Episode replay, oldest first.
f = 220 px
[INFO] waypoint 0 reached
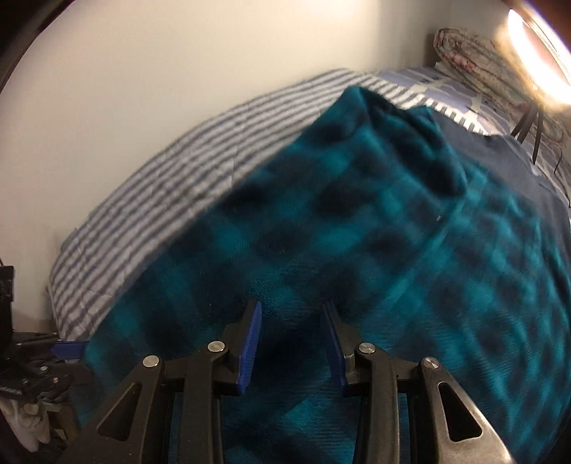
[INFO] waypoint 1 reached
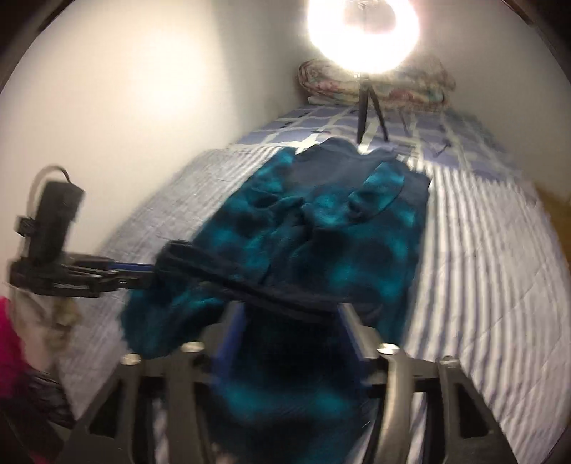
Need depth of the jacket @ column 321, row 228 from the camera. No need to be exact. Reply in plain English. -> About 9 in.
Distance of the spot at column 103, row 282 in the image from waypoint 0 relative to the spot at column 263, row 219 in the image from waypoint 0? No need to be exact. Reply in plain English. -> Looks like 8 in.
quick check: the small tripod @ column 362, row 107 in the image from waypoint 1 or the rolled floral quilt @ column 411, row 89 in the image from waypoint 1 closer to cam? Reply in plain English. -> It's the small tripod.
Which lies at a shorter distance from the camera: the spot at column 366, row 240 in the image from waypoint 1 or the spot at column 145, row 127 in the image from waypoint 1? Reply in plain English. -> The spot at column 366, row 240 in the image from waypoint 1 is in front.
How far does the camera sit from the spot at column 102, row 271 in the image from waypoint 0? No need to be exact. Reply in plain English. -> 7 in or so.
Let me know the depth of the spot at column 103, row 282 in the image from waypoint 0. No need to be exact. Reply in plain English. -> I'd estimate 7 in.
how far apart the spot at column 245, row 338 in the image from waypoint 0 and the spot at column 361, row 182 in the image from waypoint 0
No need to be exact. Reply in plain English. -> Somewhere around 6 in.
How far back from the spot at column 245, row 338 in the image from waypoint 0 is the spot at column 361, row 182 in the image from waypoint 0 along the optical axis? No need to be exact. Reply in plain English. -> Looks like 3 in.
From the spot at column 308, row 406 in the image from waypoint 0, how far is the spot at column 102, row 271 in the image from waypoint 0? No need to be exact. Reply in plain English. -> Somewhere around 10 in.
